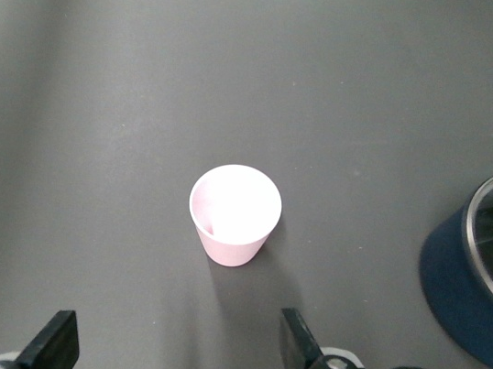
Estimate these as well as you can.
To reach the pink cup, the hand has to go right.
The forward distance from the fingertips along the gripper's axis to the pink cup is 21 centimeters.
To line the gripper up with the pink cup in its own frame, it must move 2 centimeters up.
